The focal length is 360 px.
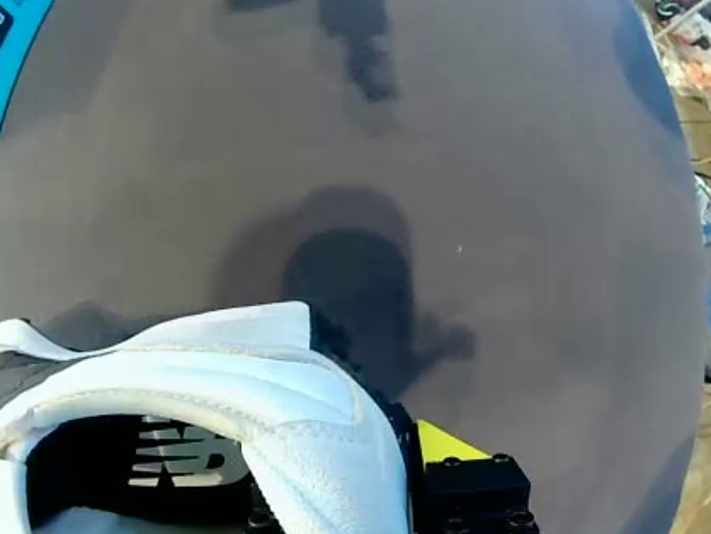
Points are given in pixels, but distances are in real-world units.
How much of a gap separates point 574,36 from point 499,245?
204 mm

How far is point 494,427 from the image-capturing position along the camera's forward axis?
0.19m

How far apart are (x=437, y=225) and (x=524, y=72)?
0.444 ft

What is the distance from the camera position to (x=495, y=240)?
197mm

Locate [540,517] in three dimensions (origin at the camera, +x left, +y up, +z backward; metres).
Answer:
(-0.127, -0.178, -0.184)

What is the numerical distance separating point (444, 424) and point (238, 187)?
17.9 cm

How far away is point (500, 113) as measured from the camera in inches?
7.98

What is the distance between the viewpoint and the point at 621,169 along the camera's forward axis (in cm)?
20.3

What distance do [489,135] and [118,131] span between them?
0.25 meters

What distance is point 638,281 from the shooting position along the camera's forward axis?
0.20 m

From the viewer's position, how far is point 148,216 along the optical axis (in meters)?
0.19

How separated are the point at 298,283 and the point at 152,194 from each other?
0.11m

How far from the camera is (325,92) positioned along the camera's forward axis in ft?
0.66

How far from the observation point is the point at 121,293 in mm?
189

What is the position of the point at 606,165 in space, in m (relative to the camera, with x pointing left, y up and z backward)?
(-0.175, 0.075, -0.203)

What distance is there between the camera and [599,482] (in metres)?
0.19

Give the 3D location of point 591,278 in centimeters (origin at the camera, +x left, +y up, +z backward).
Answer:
(-15.1, -0.6, -19.7)

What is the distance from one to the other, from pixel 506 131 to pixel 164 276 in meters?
0.23
